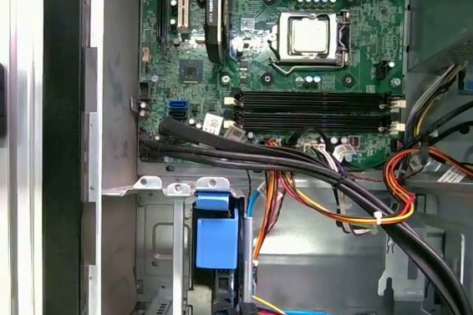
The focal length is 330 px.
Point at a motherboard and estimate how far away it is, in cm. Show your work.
Position in the image: (251, 61)
Opposite edges: (139, 69), (402, 73)
Span in the image = sqrt((402 - 139)**2 + (73 - 69)**2) = 263 px
Physical span ~ 24.7 cm
Distance = focal length * physical span / span in the image = 330 * 24.7 / 263 = 31.0 cm
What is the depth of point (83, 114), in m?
0.160
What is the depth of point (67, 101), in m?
0.157
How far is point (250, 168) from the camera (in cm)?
24.1
